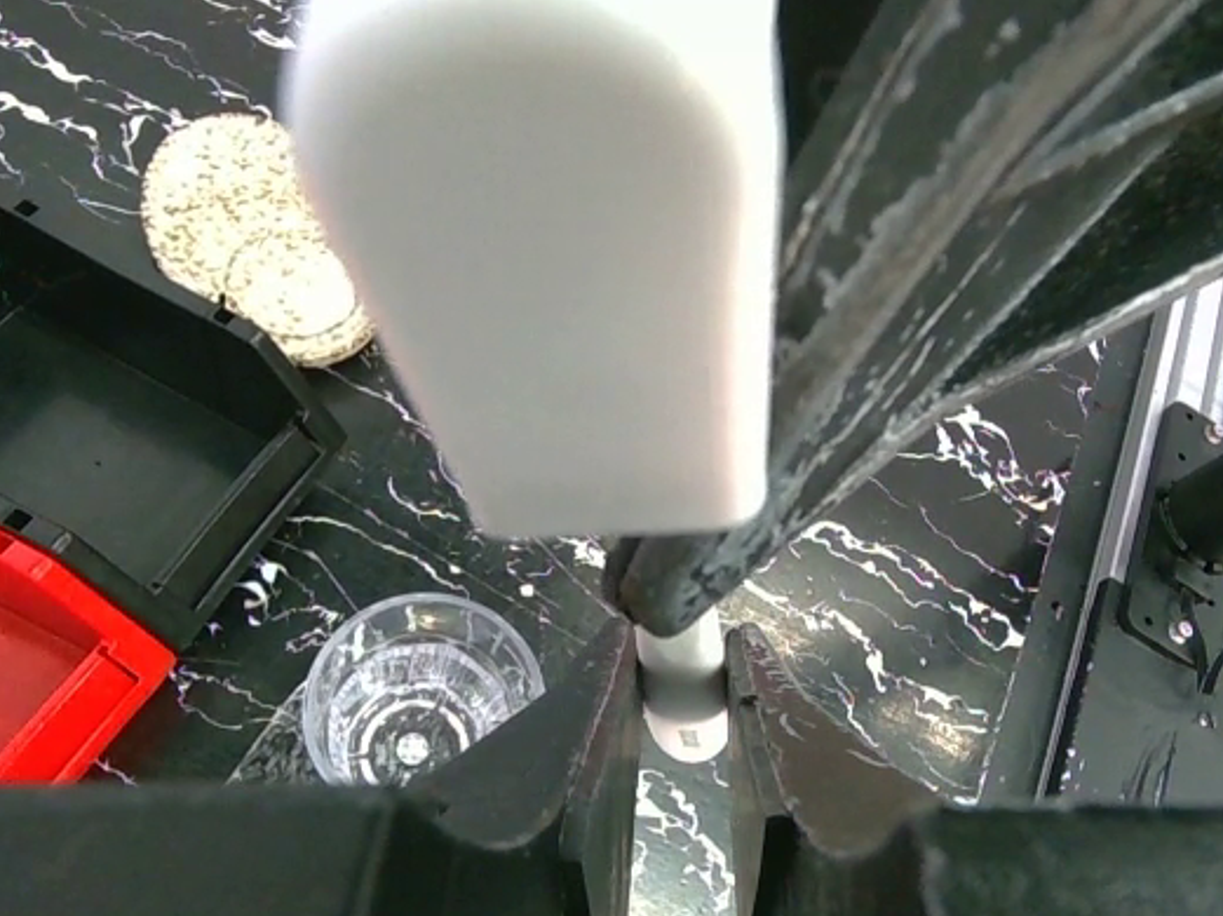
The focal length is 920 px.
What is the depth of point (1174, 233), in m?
0.080
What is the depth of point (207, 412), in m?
0.436
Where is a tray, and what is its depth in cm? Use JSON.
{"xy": [123, 423], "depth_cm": 42.2}
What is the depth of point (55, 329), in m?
0.429
